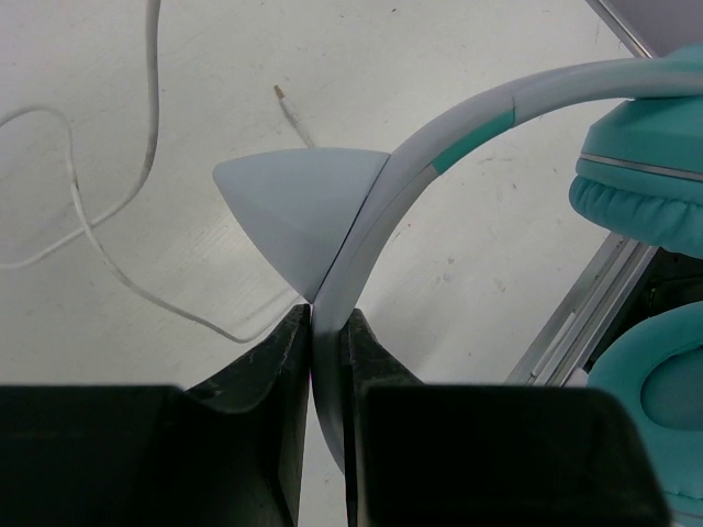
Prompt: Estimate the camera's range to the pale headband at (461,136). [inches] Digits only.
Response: 4.4

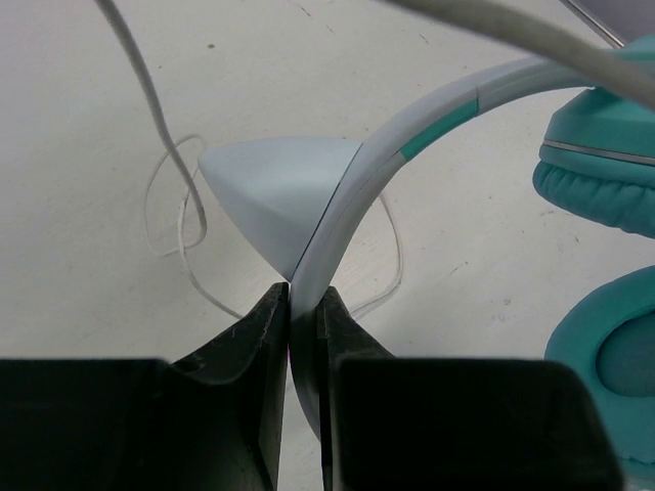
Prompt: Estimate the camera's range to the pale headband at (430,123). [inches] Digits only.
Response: 4.5

